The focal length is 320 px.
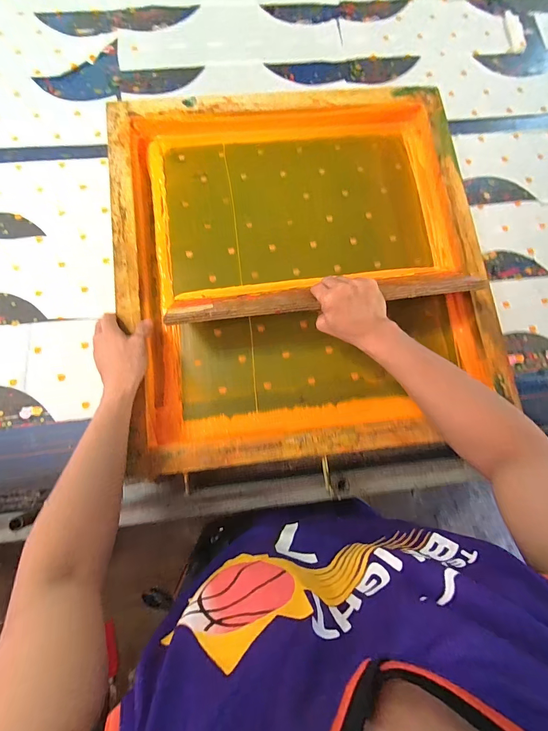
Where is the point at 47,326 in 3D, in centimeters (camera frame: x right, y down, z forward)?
(-38.6, -6.7, 54.0)

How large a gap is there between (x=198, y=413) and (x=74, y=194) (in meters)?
0.47

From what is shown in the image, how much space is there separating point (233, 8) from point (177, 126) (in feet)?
1.14

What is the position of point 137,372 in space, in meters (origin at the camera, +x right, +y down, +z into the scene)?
(-0.196, 0.009, 0.456)

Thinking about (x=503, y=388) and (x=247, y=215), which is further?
(x=247, y=215)

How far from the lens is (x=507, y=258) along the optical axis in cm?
61.7

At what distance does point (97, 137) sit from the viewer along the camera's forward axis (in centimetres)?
60.7

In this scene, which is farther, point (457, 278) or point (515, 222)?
point (515, 222)

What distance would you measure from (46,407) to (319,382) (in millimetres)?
454

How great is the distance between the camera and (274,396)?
0.55m

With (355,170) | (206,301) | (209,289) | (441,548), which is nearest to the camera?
(441,548)

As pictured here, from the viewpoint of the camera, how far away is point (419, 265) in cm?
59.9

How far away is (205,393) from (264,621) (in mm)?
352

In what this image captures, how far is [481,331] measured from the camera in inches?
21.47

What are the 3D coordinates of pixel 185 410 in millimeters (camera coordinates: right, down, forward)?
(-147, 73, 535)

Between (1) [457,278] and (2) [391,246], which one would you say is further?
(2) [391,246]

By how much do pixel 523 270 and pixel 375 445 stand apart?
44.9 cm

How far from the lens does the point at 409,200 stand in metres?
0.62

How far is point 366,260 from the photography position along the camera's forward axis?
1.980 feet

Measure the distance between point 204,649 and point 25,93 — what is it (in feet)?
3.08

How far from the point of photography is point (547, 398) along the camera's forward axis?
1.946ft

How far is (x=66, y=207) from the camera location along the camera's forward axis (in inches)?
22.81

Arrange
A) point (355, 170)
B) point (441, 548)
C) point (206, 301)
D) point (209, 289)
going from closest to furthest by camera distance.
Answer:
point (441, 548), point (206, 301), point (209, 289), point (355, 170)
